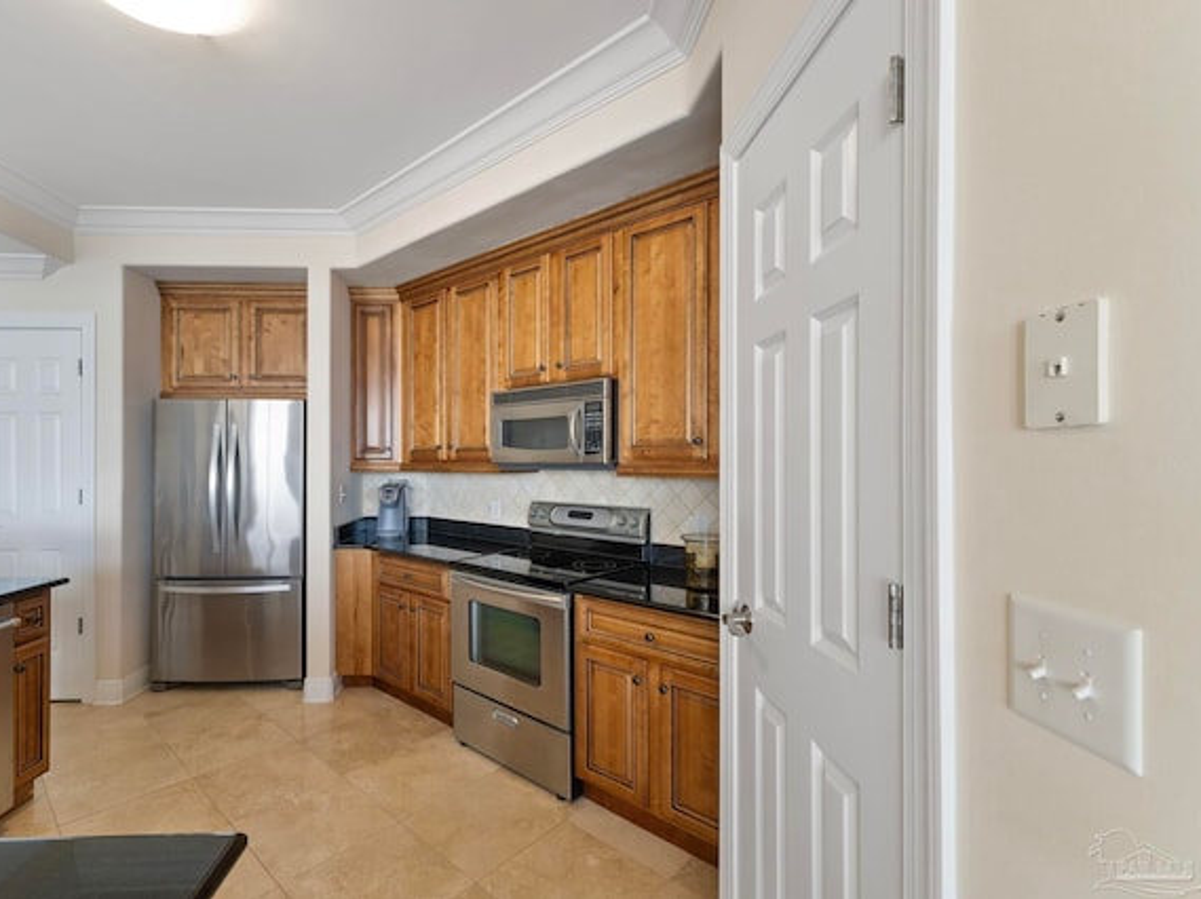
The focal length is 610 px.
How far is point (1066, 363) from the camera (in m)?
0.550
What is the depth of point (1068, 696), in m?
0.542
